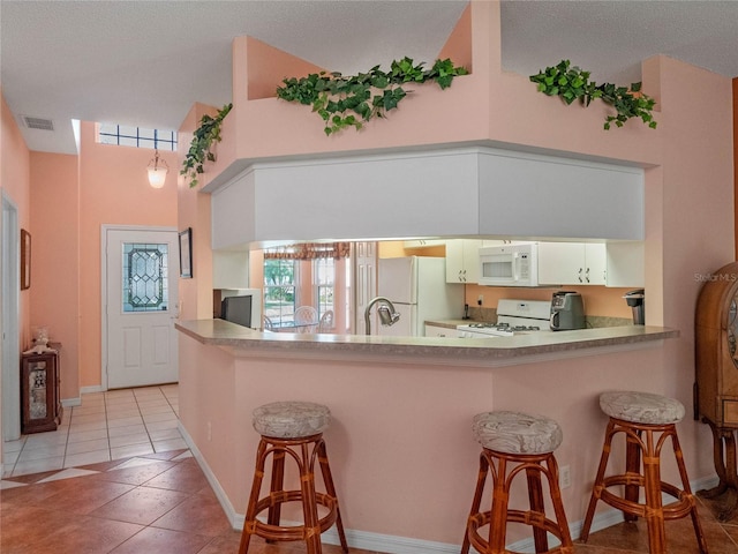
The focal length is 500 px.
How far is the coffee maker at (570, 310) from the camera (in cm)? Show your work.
Edges: (566, 290), (566, 330)
Actual span ≈ 32.4 cm
Span in the image = 330 - 290 = 40 px
Distance from the camera = focal length * actual span / span in the image = 500 * 32.4 / 40 = 405.0 cm
